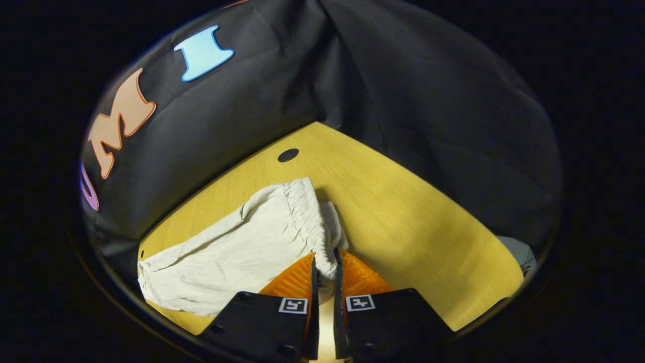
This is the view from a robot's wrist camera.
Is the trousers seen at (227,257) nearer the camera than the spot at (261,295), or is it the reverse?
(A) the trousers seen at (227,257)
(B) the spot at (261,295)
(B) the spot at (261,295)
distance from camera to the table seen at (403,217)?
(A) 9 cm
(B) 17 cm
(B) 17 cm
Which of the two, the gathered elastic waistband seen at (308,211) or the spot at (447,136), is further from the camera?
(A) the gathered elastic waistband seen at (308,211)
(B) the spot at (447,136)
(B) the spot at (447,136)
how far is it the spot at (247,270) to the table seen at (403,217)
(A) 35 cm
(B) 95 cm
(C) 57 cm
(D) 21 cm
(D) 21 cm
